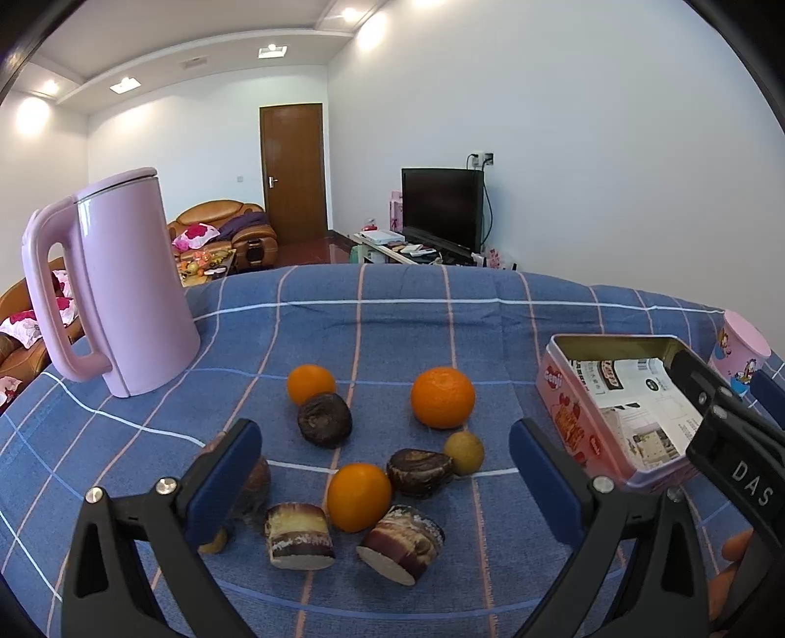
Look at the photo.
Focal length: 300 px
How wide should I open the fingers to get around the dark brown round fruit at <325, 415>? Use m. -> Maybe 0.036 m.
